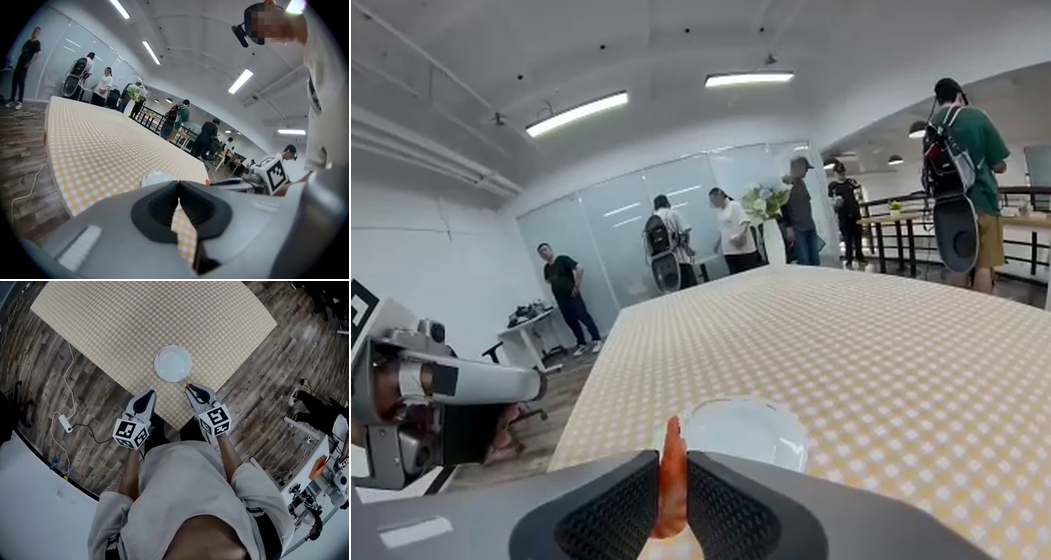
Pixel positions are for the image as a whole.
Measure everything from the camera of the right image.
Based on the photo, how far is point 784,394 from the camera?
0.847 feet

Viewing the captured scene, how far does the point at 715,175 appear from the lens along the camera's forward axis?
3.824 meters

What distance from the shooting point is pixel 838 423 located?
0.634 ft

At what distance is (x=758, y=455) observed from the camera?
174 mm

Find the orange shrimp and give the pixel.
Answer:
(671, 479)

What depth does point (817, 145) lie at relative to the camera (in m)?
4.179

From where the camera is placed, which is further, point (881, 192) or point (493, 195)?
point (881, 192)

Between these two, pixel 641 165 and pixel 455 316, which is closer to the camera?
pixel 455 316

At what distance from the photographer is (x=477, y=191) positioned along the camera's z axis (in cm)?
263.9

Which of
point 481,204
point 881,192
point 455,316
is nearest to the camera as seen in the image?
point 455,316

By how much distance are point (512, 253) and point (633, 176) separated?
86.23 inches

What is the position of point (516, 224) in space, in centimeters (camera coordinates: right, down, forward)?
(-284.2, -98.2, 316.5)

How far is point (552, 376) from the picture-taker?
2.404 m

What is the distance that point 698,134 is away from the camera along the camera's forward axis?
3699 millimetres

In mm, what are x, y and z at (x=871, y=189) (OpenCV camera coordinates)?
(4578, -2553, 5858)

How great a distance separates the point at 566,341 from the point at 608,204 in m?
2.218

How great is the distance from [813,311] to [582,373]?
255.5cm

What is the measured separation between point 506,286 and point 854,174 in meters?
7.763
